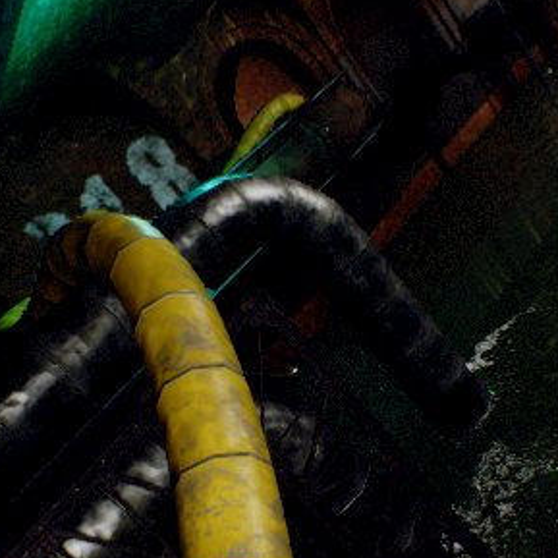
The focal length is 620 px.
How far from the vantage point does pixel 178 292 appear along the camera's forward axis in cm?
303

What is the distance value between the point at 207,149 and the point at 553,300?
840 cm

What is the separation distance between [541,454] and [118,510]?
9.64m

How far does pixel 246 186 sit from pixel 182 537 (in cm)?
325

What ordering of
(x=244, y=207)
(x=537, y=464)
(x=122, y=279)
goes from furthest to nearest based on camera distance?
(x=537, y=464)
(x=244, y=207)
(x=122, y=279)

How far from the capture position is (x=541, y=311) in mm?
13902

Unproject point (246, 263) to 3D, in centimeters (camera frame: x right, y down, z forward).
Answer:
(-46, -15, 881)

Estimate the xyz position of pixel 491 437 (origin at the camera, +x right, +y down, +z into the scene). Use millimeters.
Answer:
(2042, 1546, 5754)

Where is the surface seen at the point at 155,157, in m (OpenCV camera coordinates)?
(-2.56, -2.41, 13.37)

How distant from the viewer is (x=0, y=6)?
5.73 meters

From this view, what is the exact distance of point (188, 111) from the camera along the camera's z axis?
13535 mm

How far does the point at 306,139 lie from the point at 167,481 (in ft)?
25.4

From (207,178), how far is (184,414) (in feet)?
38.4

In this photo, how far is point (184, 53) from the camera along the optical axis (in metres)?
13.1

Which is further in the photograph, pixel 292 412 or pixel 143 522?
pixel 292 412

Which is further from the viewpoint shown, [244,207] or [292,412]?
[244,207]

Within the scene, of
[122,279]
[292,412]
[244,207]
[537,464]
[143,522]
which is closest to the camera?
[143,522]

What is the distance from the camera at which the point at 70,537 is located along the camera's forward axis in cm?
269

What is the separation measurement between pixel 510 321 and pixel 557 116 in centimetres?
685

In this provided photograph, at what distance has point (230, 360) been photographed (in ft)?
9.30

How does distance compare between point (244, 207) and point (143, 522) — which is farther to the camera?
point (244, 207)

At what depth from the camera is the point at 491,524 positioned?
9.89 meters

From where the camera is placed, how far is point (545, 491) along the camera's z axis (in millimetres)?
5925
